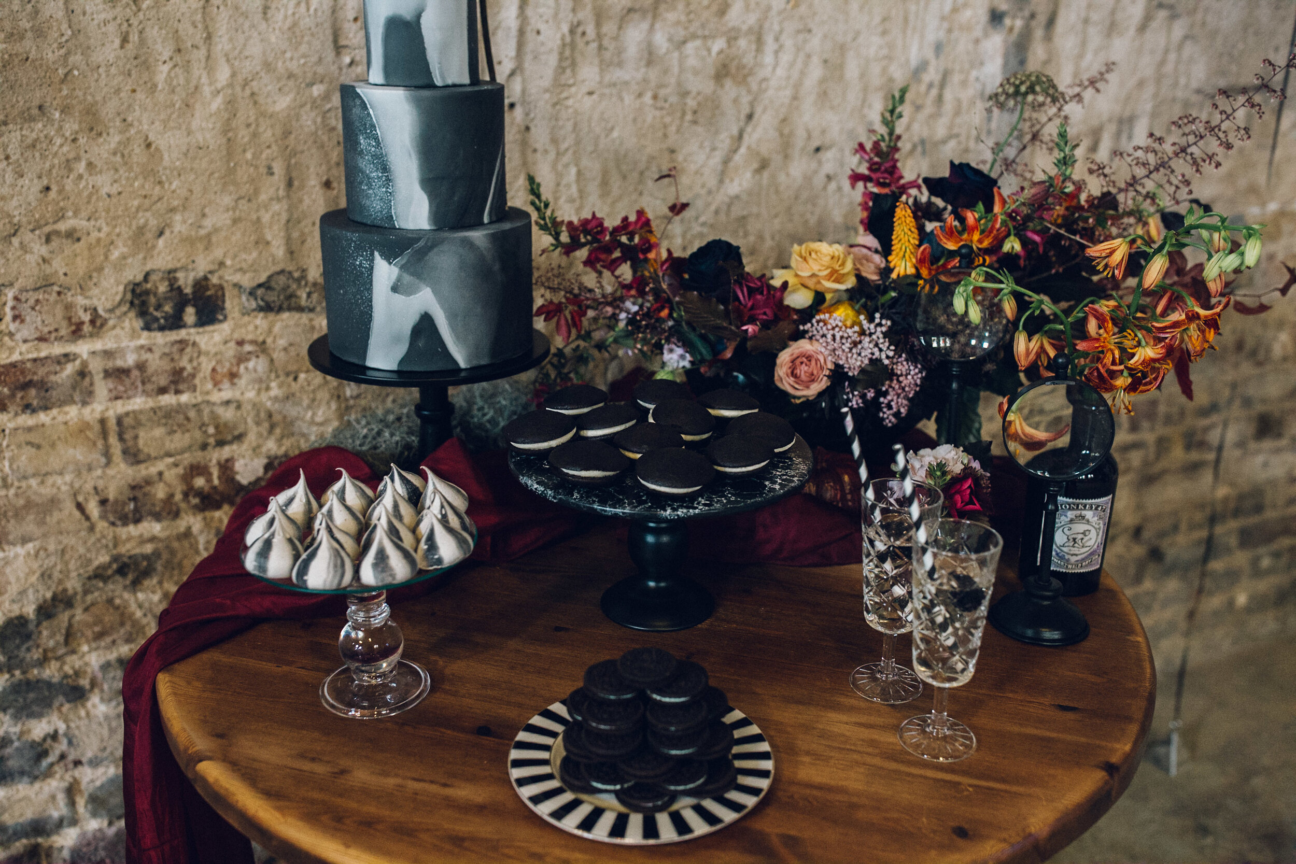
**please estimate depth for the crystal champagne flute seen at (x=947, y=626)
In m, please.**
About 1.13 m

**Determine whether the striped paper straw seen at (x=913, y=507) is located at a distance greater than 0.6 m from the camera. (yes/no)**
Yes

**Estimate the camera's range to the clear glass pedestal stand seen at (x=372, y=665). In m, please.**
About 1.24 m

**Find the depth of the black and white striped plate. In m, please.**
About 1.08 m

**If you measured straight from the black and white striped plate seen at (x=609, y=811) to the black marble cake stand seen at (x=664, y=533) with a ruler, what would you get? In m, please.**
About 0.34 m

